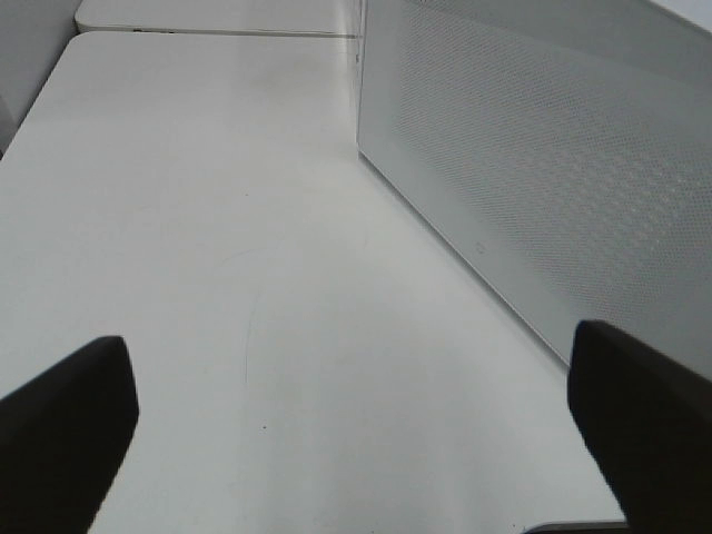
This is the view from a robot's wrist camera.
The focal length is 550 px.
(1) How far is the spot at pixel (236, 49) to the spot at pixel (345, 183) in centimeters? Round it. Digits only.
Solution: 27
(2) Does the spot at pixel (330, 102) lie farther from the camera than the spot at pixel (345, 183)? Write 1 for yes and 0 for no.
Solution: 1
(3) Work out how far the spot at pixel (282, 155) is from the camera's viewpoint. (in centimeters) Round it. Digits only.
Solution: 55
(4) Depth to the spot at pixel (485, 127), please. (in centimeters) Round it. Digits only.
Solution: 38
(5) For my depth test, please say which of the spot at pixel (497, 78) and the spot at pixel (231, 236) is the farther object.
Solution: spot at pixel (231, 236)
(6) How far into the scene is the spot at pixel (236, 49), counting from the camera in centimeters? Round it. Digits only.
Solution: 68
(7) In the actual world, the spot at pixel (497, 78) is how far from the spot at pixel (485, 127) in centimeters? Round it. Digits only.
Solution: 4
